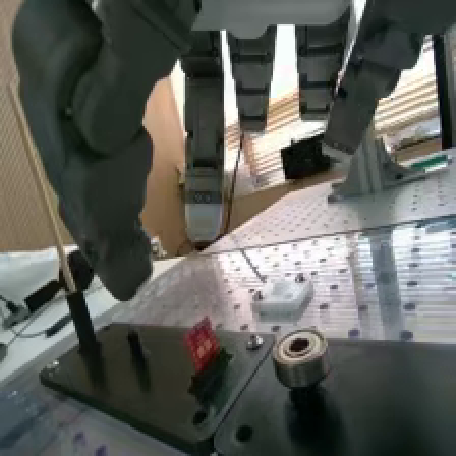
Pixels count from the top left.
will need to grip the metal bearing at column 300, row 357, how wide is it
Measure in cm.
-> 2.0cm
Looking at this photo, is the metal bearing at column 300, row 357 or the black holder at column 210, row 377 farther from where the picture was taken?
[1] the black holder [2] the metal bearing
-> [1]
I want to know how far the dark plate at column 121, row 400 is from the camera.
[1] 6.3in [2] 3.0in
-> [1]
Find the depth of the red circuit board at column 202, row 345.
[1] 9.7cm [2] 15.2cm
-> [2]
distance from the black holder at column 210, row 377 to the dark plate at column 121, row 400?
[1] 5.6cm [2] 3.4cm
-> [1]
